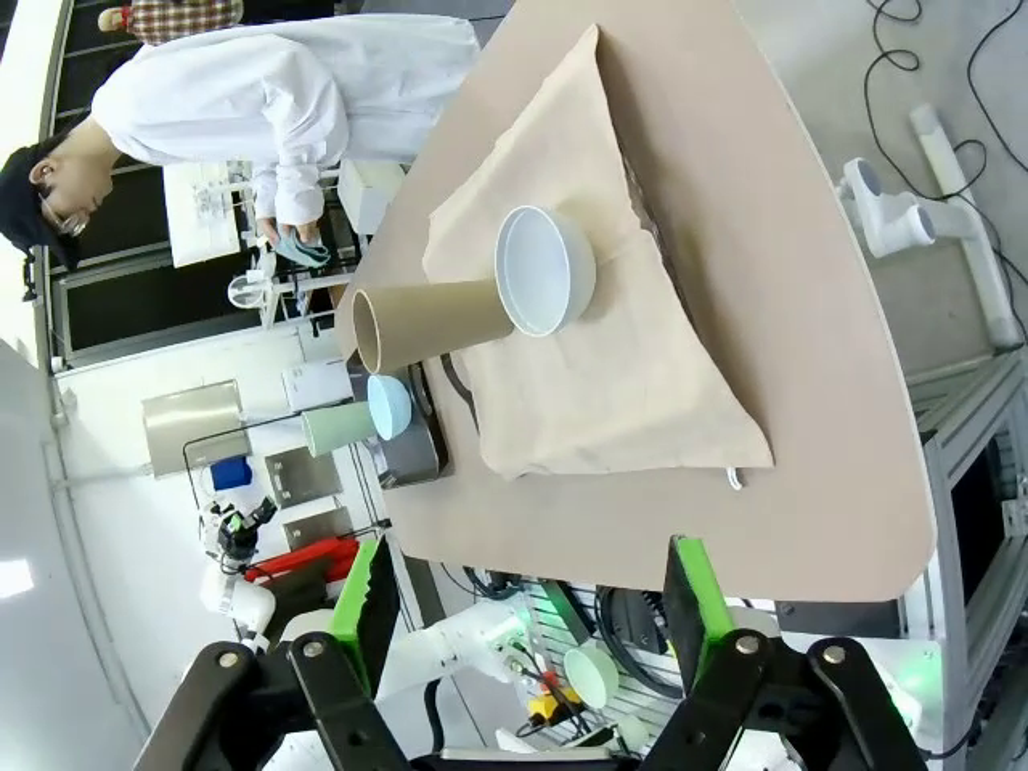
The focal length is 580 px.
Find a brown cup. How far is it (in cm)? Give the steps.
Position in the image: (405, 325)
Endpoints: (421, 284), (439, 354)
Size in pixels = √((439 − 421)² + (354 − 284)²) = 72 px
True size ≈ 7.3 cm
Depth = focal length × true size / size in pixels = 580 × 7.3 / 72 = 58.8 cm
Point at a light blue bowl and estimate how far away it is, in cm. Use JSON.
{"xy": [387, 394], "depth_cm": 93.1}
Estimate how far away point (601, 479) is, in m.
0.58
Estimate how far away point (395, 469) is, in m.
1.14
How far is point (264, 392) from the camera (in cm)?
432.1
